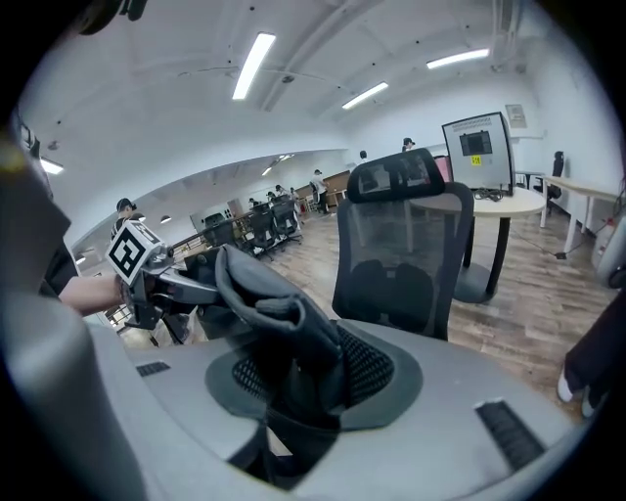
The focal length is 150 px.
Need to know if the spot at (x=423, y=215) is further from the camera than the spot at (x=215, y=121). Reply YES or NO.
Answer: NO
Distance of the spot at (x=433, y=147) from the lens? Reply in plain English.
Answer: About 2.75 metres from the camera.
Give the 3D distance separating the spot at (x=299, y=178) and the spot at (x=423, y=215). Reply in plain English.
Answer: Roughly 5.32 metres.
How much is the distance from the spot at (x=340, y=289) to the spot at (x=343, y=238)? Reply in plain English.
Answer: It comes to 0.23 metres.
